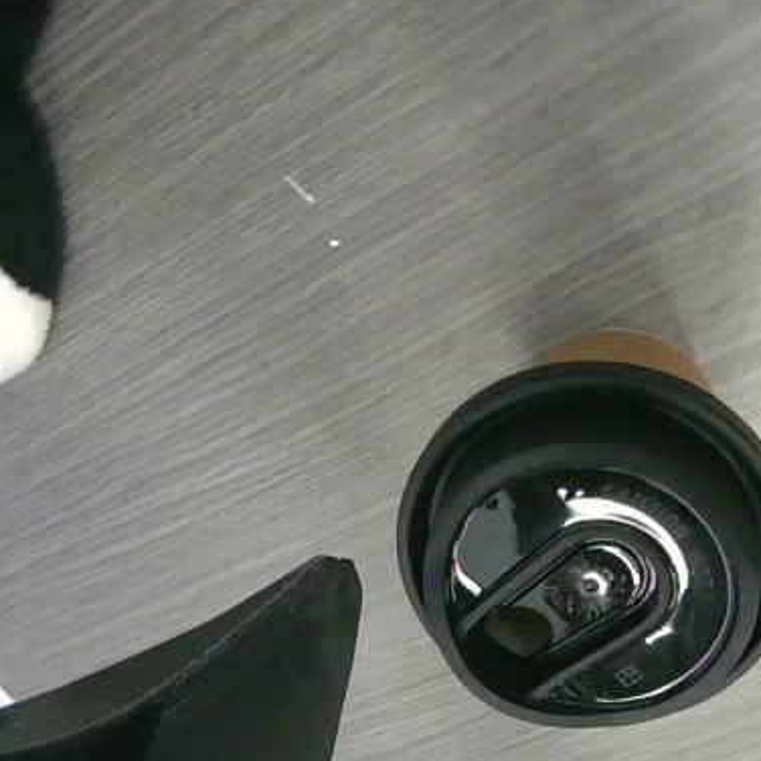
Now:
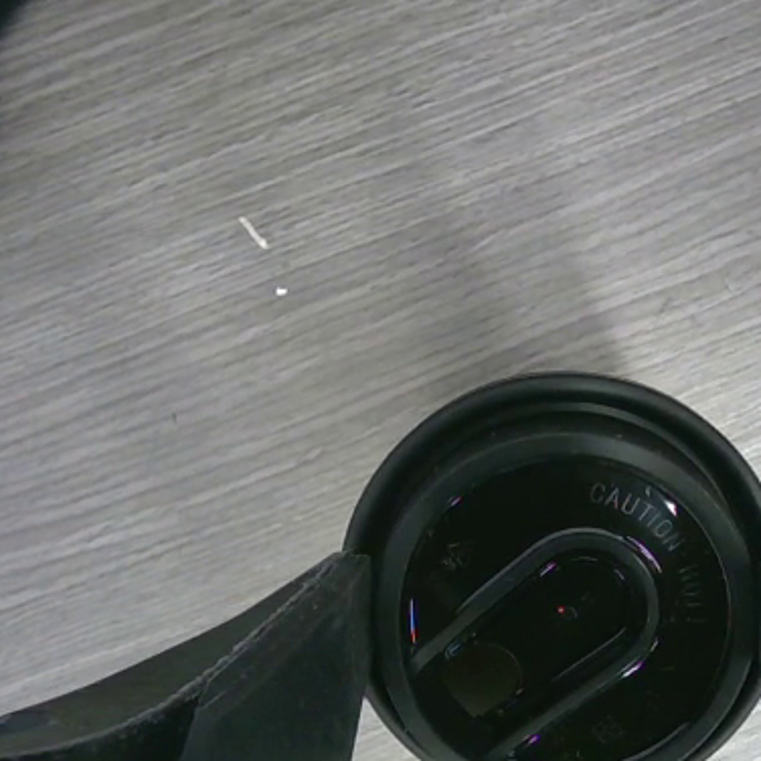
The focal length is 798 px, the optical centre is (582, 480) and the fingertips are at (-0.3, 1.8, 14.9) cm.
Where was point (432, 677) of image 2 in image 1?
[477, 635]
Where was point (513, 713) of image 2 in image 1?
[549, 660]
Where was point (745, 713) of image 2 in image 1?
[756, 657]
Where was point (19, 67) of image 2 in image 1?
[66, 57]
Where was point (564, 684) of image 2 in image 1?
[591, 640]
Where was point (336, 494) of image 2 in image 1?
[416, 422]
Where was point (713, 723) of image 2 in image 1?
[726, 668]
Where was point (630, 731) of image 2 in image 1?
[649, 677]
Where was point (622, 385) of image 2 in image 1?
[637, 373]
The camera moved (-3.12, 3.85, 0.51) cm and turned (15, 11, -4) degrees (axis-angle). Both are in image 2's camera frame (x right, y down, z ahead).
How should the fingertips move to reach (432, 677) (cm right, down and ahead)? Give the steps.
In image 1: (477, 635)
Lens distortion: small
With the camera's turn undone = (477, 635) rotated by (-15, -11, 4) degrees = (276, 869)
Disparity in y = 869 - 677 = 192 px
Pixels from centre = 869 - 480 = 389 px
Depth = (focal length * move down - pixels from centre * move ahead) / disparity = (798 * 3.85 - 389 * 0.51) / 192 = (3072.3 - 198.39) / 192 = 2873.91 / 192 = 15.0 cm
Right of the camera = (x - centre x) * depth / focal length = (432 - 582) * 15.0 / 798 = -2.8 cm
Down from the camera = (y - centre y) * depth / focal length = (677 - 480) * 15.0 / 798 = 3.7 cm
From the fingertips = (right, down, depth) - fingertips = (-2.8, 3.7, 15.0) - (-0.3, 1.8, 14.9) = (-2.5, 1.9, 0.1) cm
Between the fingers? maybe
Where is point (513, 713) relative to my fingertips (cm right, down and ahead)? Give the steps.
In image 1: (549, 660)
Lens distortion: small
With the camera's turn undone = (549, 660) rotated by (-15, -11, 4) degrees = (357, 900)
Disparity in y = 900 - 713 = 187 px
Pixels from centre = 900 - 480 = 420 px
Depth = (focal length * move down - pixels from centre * move ahead) / disparity = (798 * 3.85 - 420 * 0.51) / 187 = (3072.3 - 214.2) / 187 = 2858.1 / 187 = 15.3 cm
Right of the camera = (x - centre x) * depth / focal length = (513 - 582) * 15.3 / 798 = -1.3 cm
Down from the camera = (y - centre y) * depth / focal length = (713 - 480) * 15.3 / 798 = 4.5 cm
From the fingertips = (right, down, depth) - fingertips = (-1.3, 4.5, 15.3) - (-0.3, 1.8, 14.9) = (-1.0, 2.7, 0.4) cm
Between the fingers? no
